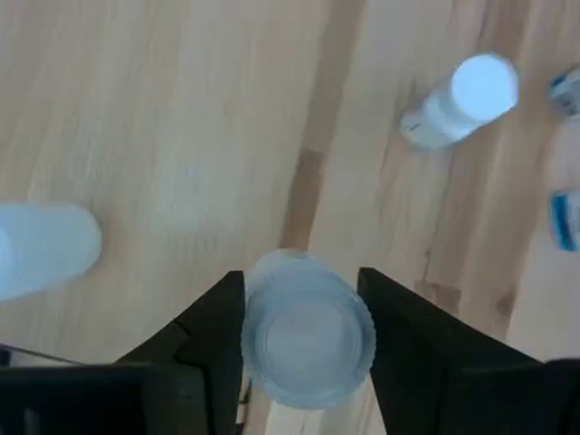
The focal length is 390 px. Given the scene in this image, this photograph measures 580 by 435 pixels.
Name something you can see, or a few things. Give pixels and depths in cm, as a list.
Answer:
- small pale bottle (308,338): 9.3 cm

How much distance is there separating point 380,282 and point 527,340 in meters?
0.30

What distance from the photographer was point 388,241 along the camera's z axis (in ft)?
1.07

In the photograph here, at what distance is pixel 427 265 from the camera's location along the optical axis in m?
0.33

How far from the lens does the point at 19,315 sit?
0.17 meters

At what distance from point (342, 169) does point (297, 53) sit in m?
0.16

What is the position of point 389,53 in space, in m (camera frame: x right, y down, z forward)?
(0.079, -0.132, 0.321)

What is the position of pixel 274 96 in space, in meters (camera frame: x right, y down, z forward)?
(-0.007, -0.053, 0.172)

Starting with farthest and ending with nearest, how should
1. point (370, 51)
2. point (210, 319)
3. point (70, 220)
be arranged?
point (370, 51)
point (70, 220)
point (210, 319)

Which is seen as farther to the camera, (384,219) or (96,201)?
(384,219)

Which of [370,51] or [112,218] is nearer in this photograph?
[112,218]

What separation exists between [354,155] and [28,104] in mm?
230

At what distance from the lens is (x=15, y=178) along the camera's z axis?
16.6cm

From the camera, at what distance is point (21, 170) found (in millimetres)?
166

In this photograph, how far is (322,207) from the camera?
0.32m

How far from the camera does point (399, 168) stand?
12.74 inches

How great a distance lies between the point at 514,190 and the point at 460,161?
0.05 m

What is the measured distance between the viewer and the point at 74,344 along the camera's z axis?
16.9 cm
